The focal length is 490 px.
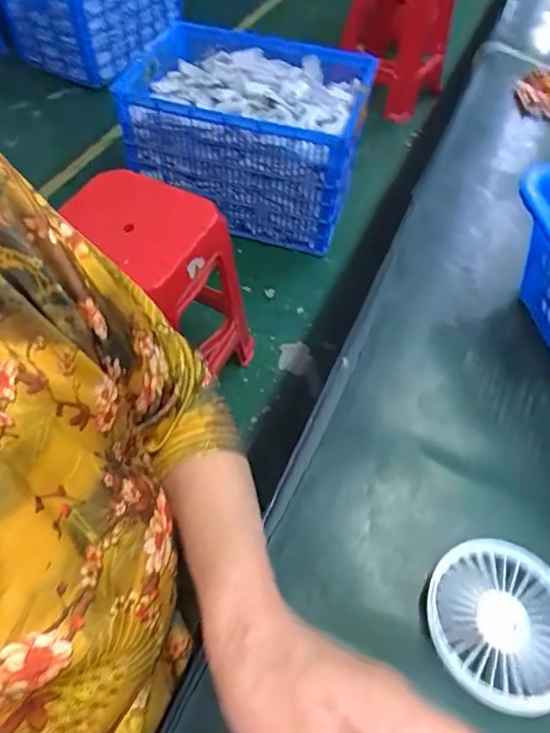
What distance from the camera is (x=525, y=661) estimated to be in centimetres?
29.6

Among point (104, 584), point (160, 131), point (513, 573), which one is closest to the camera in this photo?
point (104, 584)

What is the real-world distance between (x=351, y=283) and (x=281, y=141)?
16.61 inches

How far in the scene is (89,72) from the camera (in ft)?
5.678

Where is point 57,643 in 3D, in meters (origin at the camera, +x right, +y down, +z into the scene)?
(-0.089, 0.113, 0.201)

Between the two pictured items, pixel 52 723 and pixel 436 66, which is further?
pixel 436 66

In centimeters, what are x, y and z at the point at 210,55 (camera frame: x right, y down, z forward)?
(-18.5, -89.1, 139.2)

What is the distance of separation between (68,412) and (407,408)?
282 millimetres

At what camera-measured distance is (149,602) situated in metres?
0.245

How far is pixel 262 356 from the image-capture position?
131.0 centimetres

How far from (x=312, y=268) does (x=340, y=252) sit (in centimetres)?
15.9

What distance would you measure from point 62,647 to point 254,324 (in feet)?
3.833

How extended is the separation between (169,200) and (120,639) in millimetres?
783

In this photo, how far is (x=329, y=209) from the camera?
133.4 cm

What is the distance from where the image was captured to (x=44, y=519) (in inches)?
7.80

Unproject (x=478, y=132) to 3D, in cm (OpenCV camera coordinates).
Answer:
(27.8, -32.1, 67.2)

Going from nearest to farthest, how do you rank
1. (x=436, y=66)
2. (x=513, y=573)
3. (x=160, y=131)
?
(x=513, y=573) < (x=160, y=131) < (x=436, y=66)

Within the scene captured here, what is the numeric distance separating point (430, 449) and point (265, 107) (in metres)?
1.140

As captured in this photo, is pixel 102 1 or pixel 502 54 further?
pixel 102 1

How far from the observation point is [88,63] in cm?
171.8

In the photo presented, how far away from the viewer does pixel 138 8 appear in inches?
64.17

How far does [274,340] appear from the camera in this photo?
130.6 centimetres
